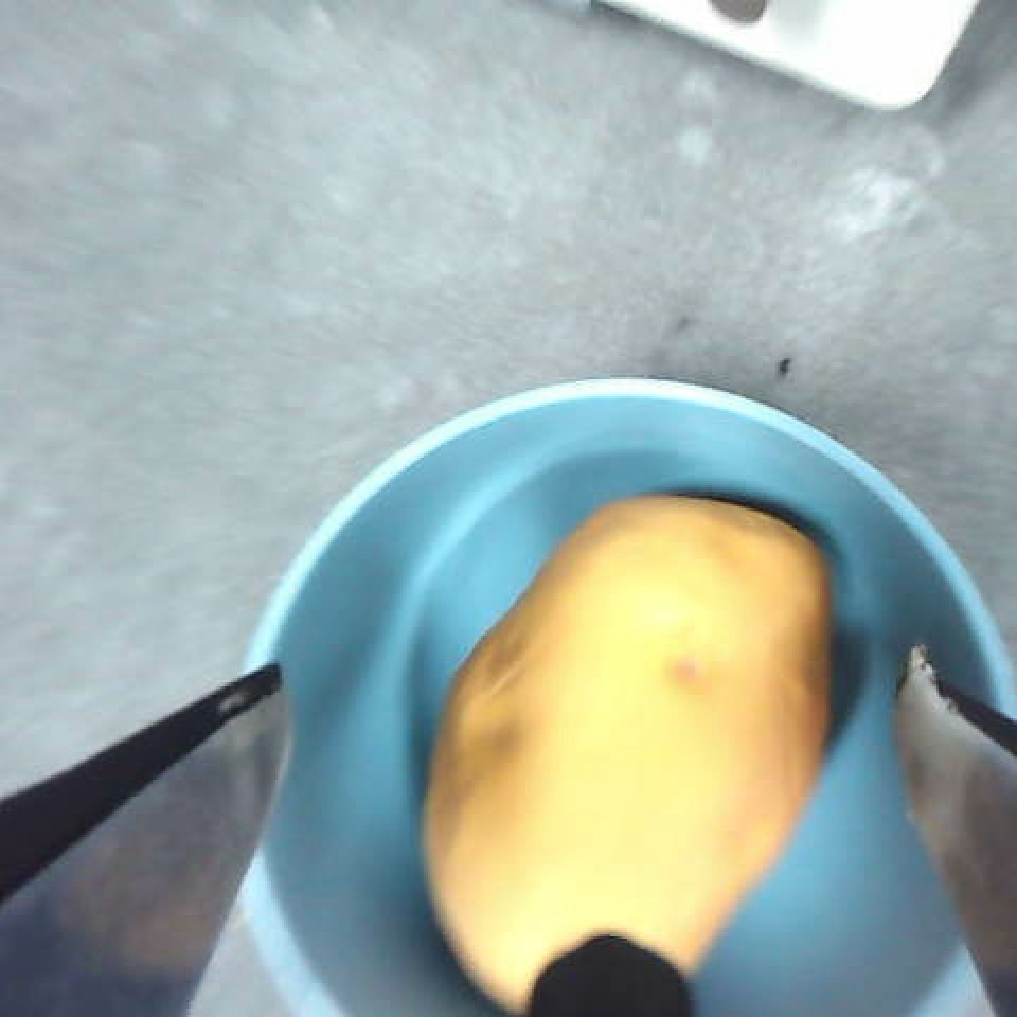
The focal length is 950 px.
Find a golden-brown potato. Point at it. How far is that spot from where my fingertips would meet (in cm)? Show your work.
Where the fingertips would meet: pixel (592, 689), depth ≈ 13.4 cm
Golden-brown potato: pixel (643, 719), depth ≈ 14.6 cm
Ahead = object depth − fingertip depth = 14.6 − 13.4 = 1.2 cm
Right of the fingertips ≈ 0.8 cm
Down from the fingertips ≈ 0.7 cm
Total distance = √(ahead² + right² + down²) = √(1.2² + 0.8² + 0.7²) = 1.6 cm
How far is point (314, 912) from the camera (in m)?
0.155
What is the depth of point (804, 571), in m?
0.163
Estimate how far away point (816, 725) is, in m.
0.160
